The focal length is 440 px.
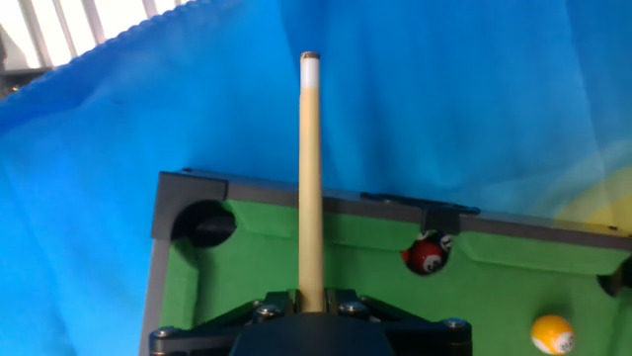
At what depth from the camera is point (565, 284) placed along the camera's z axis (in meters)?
0.314

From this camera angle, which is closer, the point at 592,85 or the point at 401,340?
the point at 401,340

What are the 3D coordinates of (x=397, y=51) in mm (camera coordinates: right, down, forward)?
(60, -93, 341)

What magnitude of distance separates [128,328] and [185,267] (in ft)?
0.361

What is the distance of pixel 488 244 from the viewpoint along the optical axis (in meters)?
0.287

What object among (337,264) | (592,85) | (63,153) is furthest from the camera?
(592,85)

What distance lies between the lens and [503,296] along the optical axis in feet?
1.014

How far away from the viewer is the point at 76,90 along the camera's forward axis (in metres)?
0.308

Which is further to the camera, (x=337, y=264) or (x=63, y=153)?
(x=63, y=153)

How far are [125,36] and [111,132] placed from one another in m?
0.070

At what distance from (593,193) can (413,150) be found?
160 millimetres

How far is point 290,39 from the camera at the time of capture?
0.329 metres

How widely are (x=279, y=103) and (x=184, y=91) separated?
6.9cm

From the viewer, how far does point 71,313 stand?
0.326 metres

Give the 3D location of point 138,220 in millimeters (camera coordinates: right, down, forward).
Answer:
(-131, 34, 326)

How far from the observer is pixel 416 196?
353 mm

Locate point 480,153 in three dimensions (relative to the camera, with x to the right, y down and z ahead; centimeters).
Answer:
(12.9, -1.6, 35.7)

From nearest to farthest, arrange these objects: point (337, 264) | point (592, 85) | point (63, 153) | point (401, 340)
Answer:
point (401, 340), point (337, 264), point (63, 153), point (592, 85)

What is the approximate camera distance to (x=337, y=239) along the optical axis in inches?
10.88

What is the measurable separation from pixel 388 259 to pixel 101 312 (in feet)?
0.698

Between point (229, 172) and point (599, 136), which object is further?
point (599, 136)

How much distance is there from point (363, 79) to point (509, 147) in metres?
0.130

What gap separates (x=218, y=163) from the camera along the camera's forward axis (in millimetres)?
330
